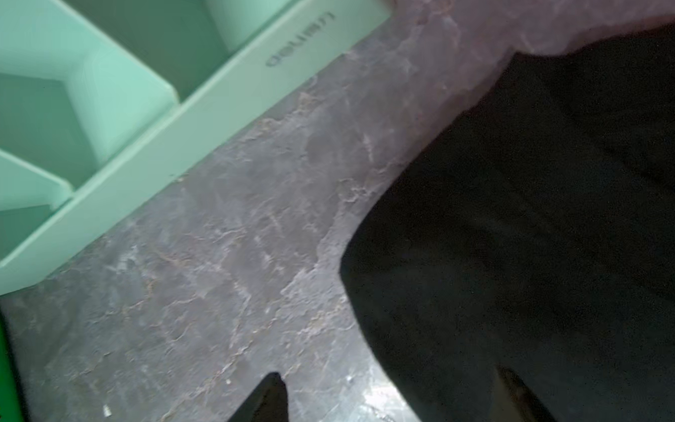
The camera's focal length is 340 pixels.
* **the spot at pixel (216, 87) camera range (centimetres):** 13
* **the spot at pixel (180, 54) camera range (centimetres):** 14
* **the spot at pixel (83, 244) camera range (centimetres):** 24
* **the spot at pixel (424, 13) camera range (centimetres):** 12
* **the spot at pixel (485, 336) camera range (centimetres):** 12
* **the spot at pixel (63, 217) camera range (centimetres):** 18
